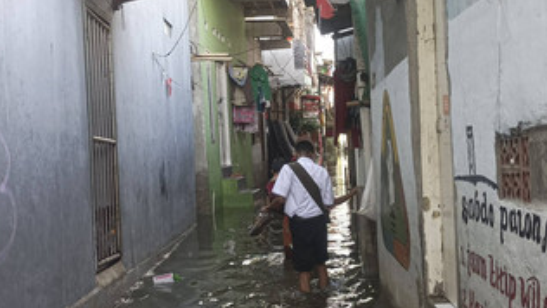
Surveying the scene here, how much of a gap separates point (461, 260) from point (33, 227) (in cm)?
341

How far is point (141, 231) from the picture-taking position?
9.82 meters

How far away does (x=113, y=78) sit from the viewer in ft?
29.2

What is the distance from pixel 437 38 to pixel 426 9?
236mm

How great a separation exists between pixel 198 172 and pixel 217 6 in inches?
220

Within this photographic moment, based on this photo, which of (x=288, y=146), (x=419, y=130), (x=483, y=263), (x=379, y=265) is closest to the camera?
(x=483, y=263)

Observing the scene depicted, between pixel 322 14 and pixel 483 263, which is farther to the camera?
pixel 322 14

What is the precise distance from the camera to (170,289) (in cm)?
892

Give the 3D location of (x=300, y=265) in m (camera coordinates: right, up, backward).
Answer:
(0.31, -1.29, -8.19)

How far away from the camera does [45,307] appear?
576 cm

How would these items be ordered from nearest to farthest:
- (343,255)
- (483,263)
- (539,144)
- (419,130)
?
(539,144)
(483,263)
(419,130)
(343,255)

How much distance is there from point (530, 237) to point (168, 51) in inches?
439

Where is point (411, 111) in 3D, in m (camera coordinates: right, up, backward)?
(1.09, 0.33, -5.61)

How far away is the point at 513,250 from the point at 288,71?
23.7m

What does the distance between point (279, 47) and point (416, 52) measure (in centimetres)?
2457

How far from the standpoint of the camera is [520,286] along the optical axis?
2.97 metres

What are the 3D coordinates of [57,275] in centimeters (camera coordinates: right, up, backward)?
(-184, -105, -613)

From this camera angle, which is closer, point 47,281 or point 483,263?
point 483,263

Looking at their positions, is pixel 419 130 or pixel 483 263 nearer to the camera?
pixel 483 263

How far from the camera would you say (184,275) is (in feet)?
32.4

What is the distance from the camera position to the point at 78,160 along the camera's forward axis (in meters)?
7.10

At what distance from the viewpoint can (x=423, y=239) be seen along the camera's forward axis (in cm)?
537

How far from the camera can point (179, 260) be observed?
11340 millimetres
